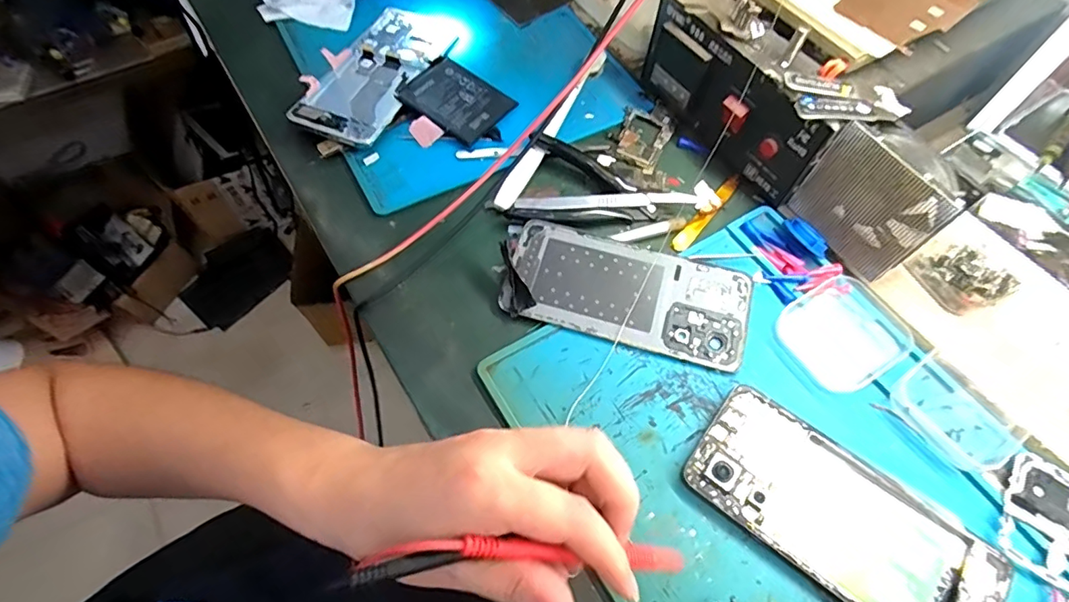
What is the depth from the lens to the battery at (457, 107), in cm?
42.6
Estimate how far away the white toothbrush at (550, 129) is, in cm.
41.5
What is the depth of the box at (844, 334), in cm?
32.8
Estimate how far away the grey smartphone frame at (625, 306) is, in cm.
34.4
